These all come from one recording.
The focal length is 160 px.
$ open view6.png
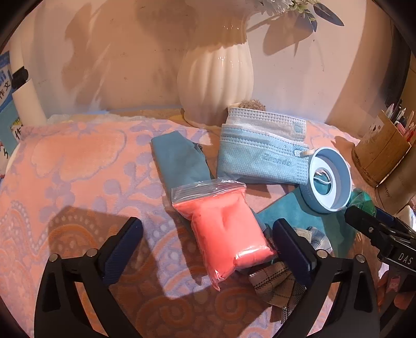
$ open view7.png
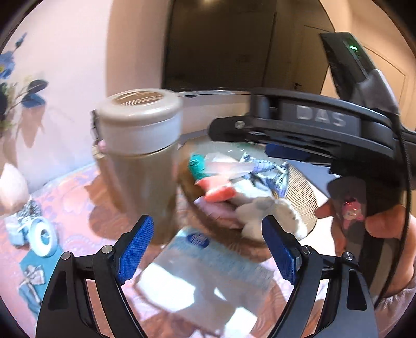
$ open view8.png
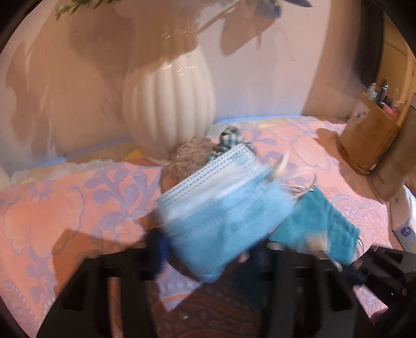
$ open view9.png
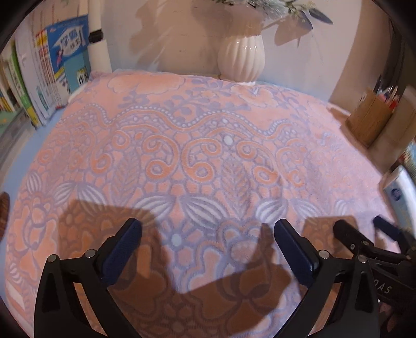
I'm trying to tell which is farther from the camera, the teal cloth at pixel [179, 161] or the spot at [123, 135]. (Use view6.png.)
the spot at [123, 135]
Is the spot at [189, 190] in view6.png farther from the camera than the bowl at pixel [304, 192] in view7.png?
no
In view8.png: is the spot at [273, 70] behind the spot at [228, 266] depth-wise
yes
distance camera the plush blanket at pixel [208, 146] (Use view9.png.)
161 mm
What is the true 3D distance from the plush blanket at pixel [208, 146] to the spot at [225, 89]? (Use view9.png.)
146 mm
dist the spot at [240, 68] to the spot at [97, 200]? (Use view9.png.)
288 mm
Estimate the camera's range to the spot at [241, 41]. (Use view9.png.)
201 mm
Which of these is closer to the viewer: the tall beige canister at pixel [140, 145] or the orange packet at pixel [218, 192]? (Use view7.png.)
the tall beige canister
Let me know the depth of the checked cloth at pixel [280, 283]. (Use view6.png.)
75 mm
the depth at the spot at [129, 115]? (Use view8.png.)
120 mm
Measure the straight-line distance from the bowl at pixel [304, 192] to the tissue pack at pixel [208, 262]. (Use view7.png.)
248 mm
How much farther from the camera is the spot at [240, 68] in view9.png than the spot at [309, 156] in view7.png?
88 mm
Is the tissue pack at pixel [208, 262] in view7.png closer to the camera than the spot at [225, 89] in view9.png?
yes
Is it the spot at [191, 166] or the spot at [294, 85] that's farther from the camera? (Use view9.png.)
the spot at [294, 85]
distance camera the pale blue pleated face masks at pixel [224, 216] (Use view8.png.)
89 mm
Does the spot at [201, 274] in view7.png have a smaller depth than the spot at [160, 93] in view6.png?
yes
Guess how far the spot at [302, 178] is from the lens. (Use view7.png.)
305 mm
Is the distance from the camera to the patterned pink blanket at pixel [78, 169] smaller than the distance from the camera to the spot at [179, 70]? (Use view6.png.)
yes
